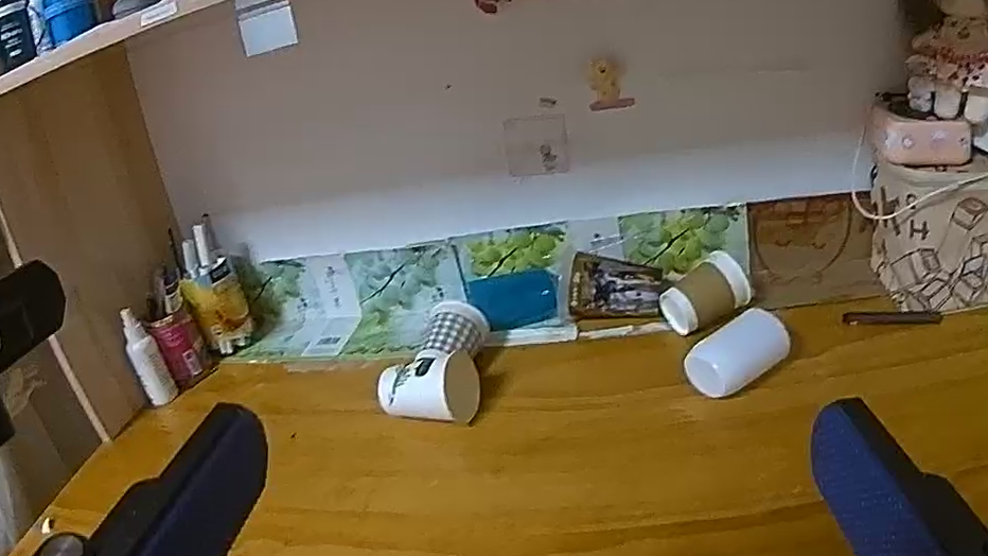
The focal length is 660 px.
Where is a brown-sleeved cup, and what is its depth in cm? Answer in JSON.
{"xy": [706, 293], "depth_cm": 68.5}
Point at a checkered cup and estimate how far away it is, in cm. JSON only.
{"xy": [455, 327], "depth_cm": 69.7}
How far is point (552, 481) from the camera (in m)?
0.533
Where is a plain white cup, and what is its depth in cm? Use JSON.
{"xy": [737, 353], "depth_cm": 58.0}
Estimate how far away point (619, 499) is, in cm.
49.8
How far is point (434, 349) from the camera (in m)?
0.665
